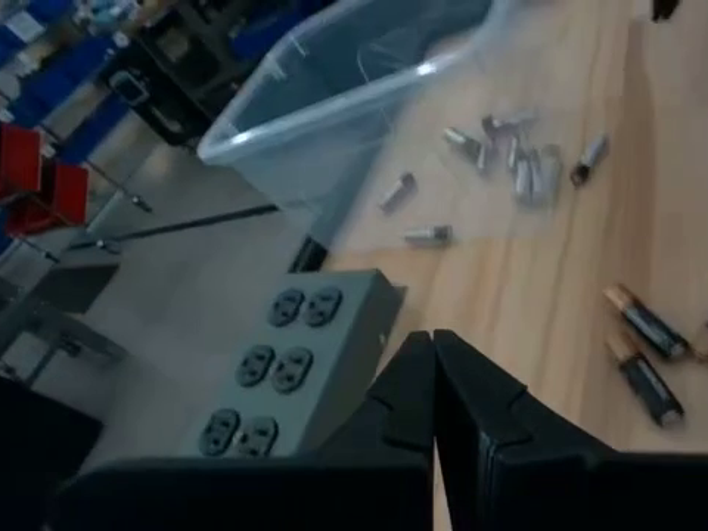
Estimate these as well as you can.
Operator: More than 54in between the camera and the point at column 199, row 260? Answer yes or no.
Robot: yes
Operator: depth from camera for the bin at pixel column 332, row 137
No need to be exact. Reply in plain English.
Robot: From the lens, the bin at pixel column 332, row 137 is about 31cm away.
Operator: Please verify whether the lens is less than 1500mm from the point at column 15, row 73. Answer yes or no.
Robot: no
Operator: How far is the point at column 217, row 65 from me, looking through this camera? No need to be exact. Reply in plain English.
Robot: In camera coordinates, the point at column 217, row 65 has a depth of 317cm.
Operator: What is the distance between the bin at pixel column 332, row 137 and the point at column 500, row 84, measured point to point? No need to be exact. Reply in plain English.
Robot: The Euclidean distance from the bin at pixel column 332, row 137 to the point at column 500, row 84 measures 11cm.
